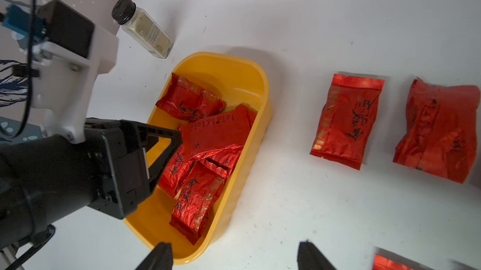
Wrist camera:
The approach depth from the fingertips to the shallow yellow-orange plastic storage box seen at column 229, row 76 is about 9.6 inches.
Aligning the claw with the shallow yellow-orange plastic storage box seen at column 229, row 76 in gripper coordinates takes 0.3 inches to the left and 1.2 inches up.
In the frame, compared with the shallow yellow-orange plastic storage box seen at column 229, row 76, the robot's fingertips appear lower.
